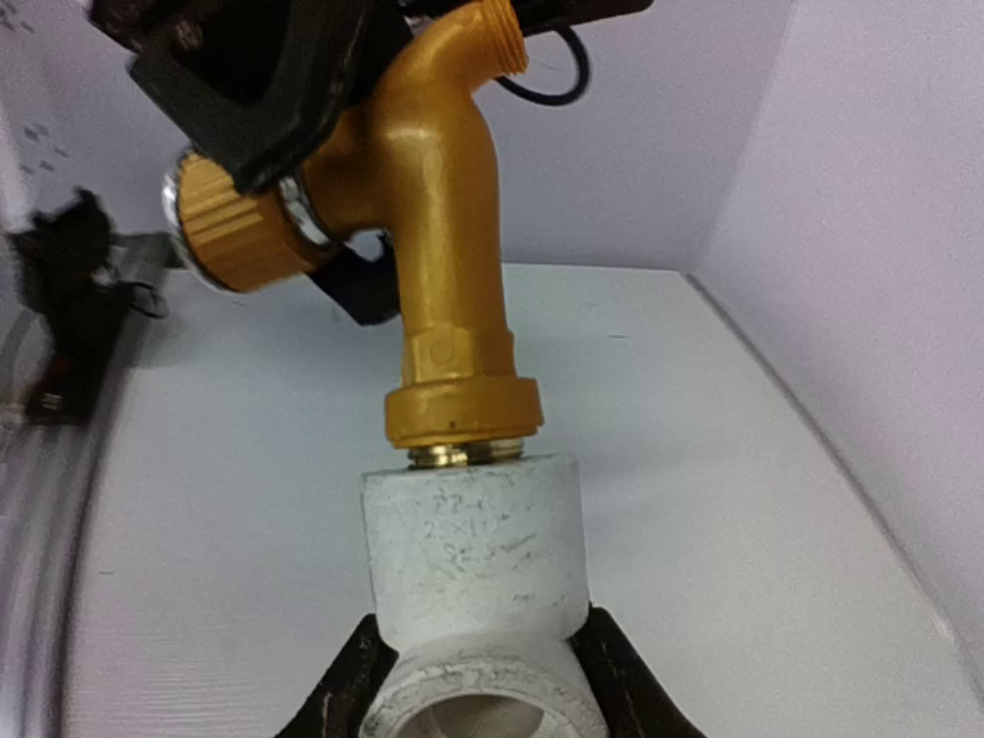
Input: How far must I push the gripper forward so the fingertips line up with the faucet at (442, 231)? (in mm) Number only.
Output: 28
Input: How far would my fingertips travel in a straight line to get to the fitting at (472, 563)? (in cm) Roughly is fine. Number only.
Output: 3
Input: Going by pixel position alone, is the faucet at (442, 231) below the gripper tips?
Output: no
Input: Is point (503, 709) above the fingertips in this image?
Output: no
